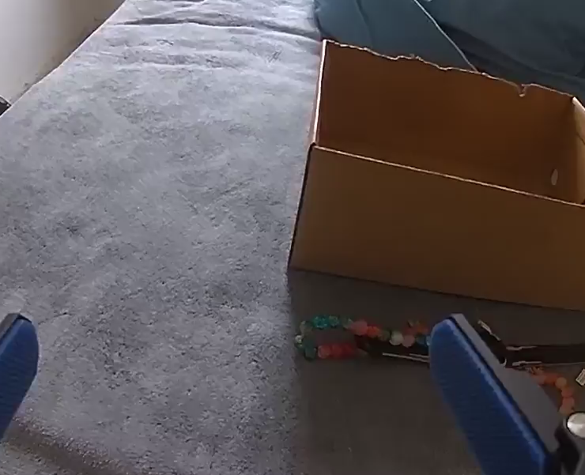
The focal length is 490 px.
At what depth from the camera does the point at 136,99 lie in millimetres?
547

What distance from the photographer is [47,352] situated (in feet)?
0.94

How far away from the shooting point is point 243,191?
1.436 feet

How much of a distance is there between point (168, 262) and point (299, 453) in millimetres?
176

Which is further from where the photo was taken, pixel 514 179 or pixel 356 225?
pixel 514 179

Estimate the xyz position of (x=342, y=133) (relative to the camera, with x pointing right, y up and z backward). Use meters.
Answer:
(0.057, 0.114, -0.529)

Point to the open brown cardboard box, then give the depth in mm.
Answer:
(465,201), 317 mm

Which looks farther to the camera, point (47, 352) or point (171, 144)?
point (171, 144)

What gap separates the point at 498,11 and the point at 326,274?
469mm

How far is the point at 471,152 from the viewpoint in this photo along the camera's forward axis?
1.724 feet

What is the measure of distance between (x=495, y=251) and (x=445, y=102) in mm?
214

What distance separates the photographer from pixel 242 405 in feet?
0.94

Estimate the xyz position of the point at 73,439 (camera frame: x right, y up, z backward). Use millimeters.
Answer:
(-124, -122, -248)

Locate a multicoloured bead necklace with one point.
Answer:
(353, 336)

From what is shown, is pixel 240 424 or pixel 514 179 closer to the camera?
pixel 240 424

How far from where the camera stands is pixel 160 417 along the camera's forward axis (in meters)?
0.27

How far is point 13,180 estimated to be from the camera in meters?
0.41

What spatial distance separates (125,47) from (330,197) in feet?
1.69

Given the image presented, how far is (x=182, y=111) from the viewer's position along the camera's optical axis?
1.744 ft
